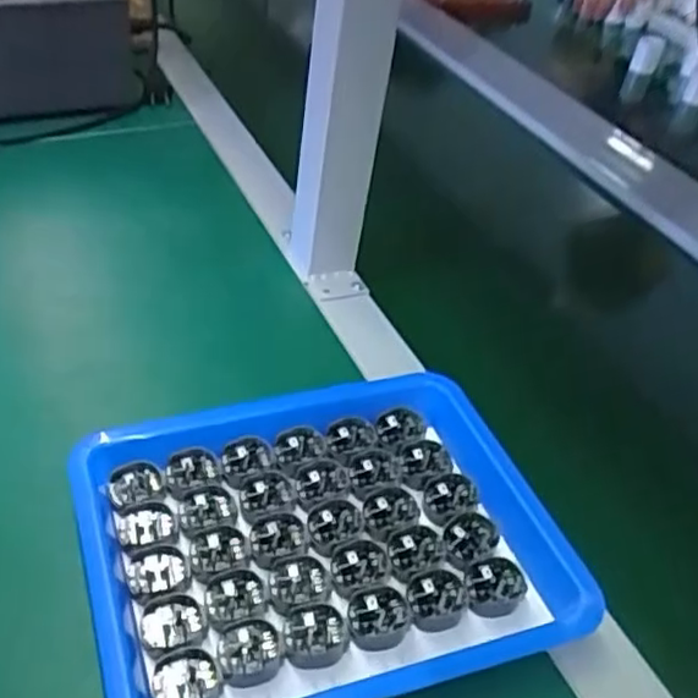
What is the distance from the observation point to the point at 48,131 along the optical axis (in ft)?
2.30

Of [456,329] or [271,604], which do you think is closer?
[271,604]

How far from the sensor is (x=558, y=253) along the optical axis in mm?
1883

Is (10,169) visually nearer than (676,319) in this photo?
Yes

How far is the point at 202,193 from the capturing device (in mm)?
618

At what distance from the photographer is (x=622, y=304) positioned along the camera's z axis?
5.700ft

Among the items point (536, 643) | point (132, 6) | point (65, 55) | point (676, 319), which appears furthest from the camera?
point (676, 319)

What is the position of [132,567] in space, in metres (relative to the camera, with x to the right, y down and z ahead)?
(-0.100, 0.102, 0.338)

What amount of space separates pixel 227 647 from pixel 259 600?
0.085 feet

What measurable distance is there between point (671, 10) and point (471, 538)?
3.600 ft

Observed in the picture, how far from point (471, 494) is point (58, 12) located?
0.55 meters

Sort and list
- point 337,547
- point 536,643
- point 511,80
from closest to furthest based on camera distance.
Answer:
point 536,643 → point 337,547 → point 511,80

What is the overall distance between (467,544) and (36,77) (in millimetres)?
580

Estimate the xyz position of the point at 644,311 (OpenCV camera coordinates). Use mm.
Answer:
(626, -74, 1680)

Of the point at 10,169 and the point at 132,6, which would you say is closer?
the point at 10,169

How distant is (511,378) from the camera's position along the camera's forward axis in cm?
211.5

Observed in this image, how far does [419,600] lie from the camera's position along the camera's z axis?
341mm

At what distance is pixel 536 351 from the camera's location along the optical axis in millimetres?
2002

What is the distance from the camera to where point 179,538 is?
0.35 m

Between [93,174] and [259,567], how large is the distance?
17.11 inches

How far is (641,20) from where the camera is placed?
47.60 inches

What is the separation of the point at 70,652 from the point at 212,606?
362mm

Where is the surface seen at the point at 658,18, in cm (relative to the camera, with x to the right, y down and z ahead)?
(45.6, -48.5, 120.5)
